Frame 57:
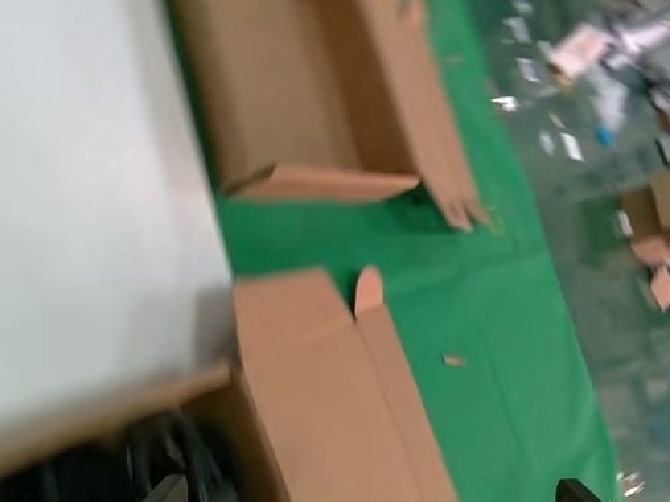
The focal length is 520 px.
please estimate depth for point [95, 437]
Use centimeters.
Around 20.4 cm.
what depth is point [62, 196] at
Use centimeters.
Around 26.5 cm.
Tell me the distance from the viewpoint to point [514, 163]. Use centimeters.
Around 76.8 cm.
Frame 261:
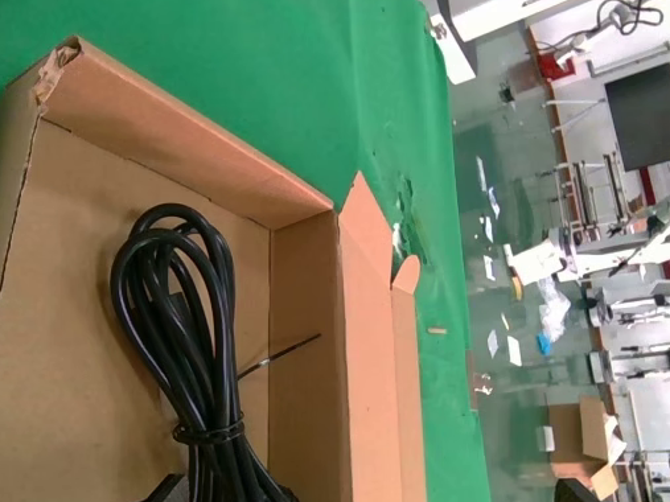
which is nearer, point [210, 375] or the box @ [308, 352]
Point [210, 375].
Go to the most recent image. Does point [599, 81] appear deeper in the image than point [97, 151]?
Yes.
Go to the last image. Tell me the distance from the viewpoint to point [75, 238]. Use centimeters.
Around 22.5 cm.
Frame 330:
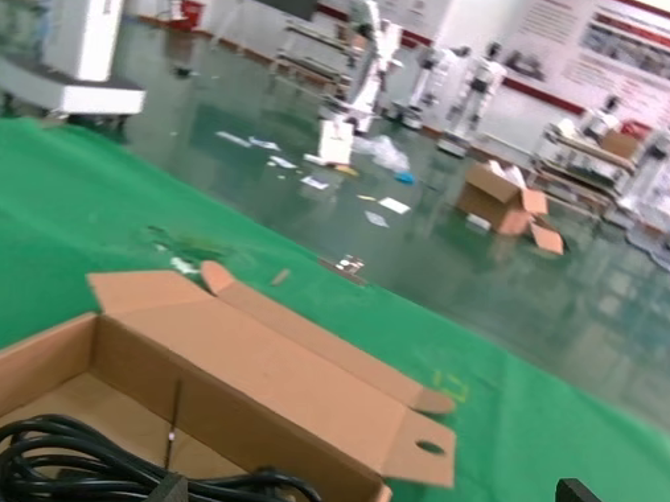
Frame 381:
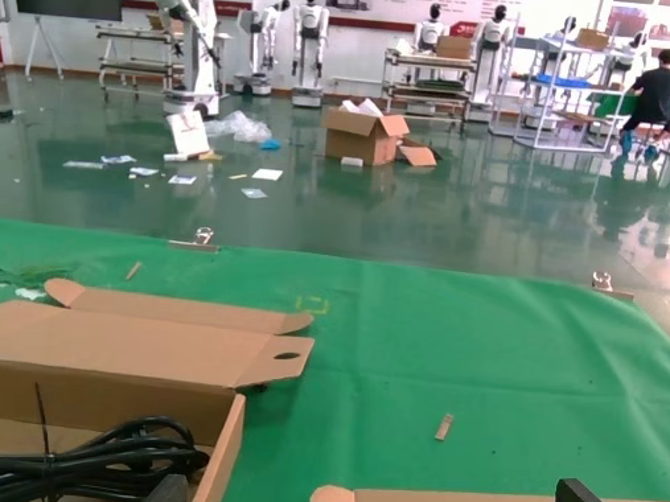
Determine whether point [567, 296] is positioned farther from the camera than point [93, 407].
Yes.
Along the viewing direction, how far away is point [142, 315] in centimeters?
Around 56.2 cm.
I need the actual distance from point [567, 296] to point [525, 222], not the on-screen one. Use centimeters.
Around 292.4 cm.
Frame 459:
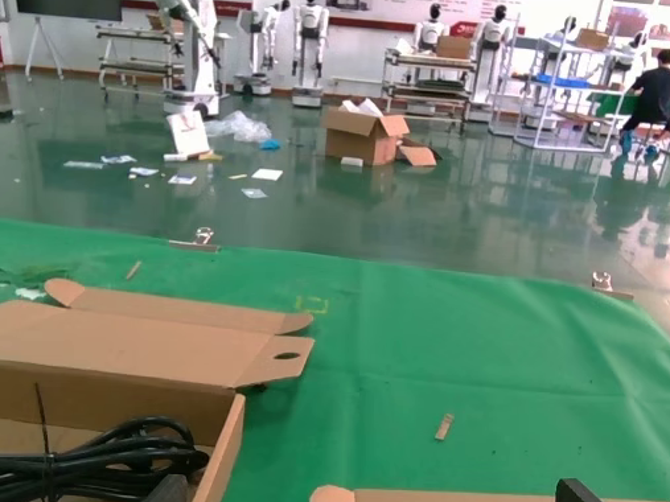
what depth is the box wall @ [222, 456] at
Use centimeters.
Around 32.2 cm.
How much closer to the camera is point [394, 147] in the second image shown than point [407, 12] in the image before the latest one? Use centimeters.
561.0 cm.
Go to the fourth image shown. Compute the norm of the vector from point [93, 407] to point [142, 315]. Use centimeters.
Around 17.8 cm.
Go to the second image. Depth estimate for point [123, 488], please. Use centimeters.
Around 22.0 cm.
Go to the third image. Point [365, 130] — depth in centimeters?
Around 541.1 cm.
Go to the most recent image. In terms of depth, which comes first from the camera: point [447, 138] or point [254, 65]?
Point [447, 138].
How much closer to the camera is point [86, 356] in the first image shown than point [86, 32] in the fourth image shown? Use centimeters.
601.4 cm.
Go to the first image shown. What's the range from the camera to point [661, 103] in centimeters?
Around 595.2 cm.
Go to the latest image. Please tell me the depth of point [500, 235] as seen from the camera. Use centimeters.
Around 317.3 cm.
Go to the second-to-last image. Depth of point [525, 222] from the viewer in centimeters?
Around 344.8 cm.
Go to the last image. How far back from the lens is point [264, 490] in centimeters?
Around 36.2 cm.
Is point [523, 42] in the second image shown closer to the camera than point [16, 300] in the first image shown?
No.
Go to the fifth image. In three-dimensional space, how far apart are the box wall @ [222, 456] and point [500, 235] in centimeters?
Around 305.8 cm.
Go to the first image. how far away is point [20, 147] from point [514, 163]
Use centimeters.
Around 66.7 cm.
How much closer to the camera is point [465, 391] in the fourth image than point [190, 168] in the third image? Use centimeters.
256.2 cm.
